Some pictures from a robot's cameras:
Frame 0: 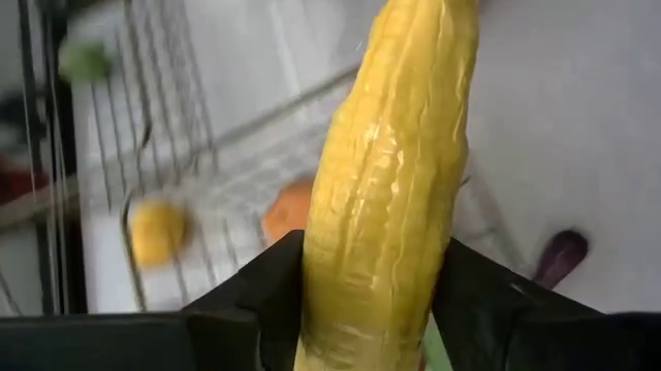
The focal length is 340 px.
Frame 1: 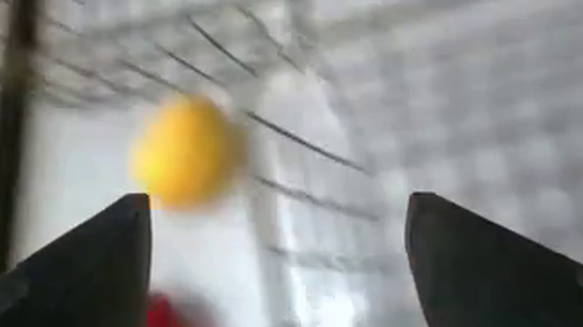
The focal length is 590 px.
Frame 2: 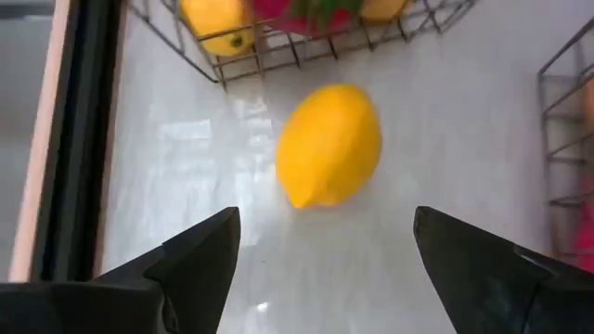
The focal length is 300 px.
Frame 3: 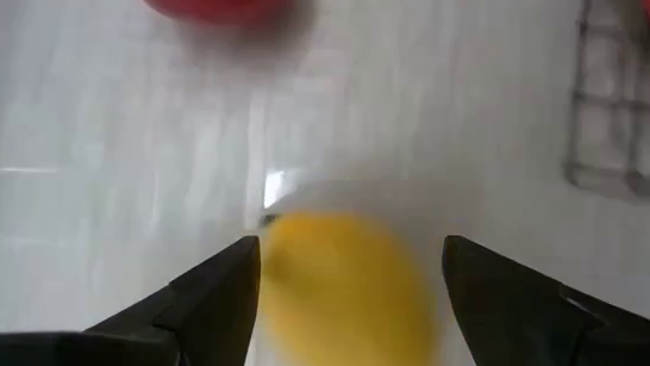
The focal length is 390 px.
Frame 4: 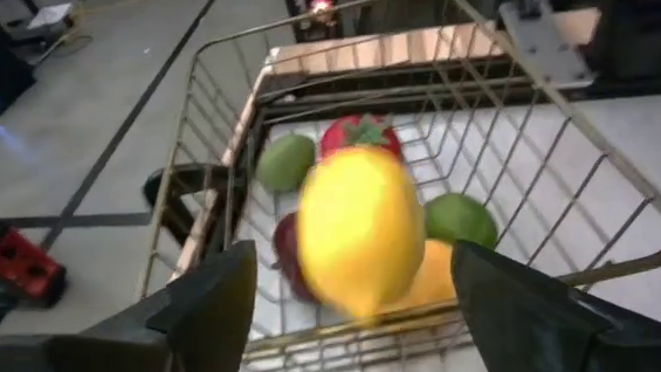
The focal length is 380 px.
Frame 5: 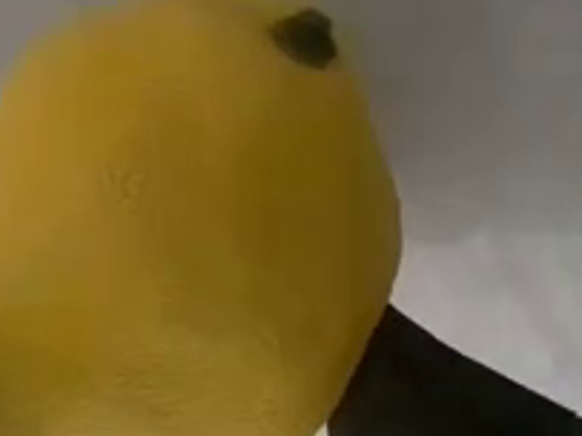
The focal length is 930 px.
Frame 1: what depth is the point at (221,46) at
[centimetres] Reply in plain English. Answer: Around 38.1 centimetres.
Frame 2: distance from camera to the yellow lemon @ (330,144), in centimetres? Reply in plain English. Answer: Maybe 14.0 centimetres.
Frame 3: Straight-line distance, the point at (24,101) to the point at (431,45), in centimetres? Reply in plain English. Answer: Looks like 17.0 centimetres.
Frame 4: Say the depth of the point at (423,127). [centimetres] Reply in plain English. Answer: The camera is 38.7 centimetres from the point at (423,127).
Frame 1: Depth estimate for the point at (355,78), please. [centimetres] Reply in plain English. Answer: 35.5 centimetres.
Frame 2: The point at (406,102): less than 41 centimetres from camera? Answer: yes
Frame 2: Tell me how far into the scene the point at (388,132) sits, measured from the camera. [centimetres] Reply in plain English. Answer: Looks like 18.8 centimetres.
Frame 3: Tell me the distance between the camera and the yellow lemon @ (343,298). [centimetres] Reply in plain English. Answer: 12.9 centimetres from the camera.
